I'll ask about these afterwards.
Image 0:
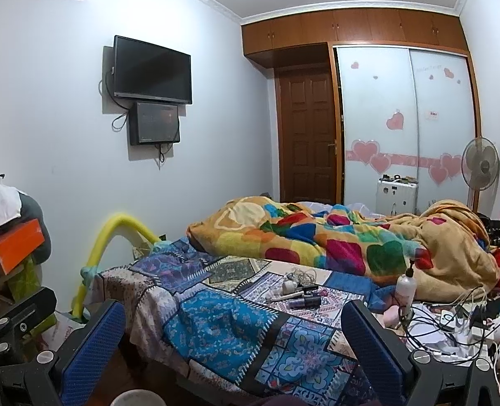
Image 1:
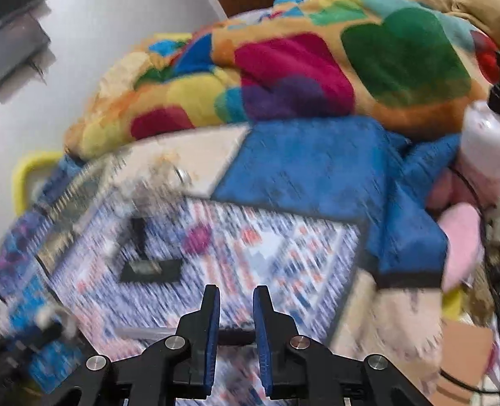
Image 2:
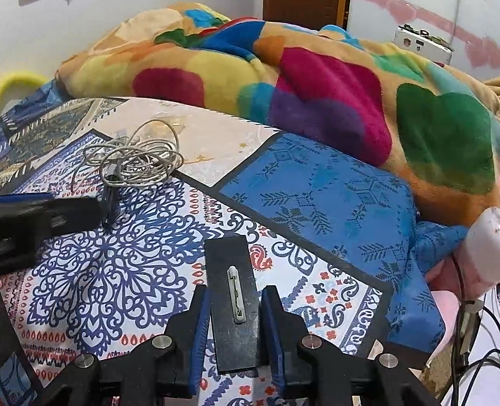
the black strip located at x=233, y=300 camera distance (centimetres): 12.1
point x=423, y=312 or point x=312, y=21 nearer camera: point x=423, y=312
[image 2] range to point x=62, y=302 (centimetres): 11.2
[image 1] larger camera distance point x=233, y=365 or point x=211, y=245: point x=211, y=245
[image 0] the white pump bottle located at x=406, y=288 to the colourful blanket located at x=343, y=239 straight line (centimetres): 31.3
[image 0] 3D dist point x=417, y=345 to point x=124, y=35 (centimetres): 214.3
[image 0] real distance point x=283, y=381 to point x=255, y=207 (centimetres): 90.0
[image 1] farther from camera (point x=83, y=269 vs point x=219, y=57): point x=219, y=57
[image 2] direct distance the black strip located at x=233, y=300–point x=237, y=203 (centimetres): 7.0
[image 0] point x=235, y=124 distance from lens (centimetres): 257.0
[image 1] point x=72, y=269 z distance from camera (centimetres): 24.9
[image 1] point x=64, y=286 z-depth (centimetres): 23.7
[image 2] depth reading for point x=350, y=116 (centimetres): 24.6
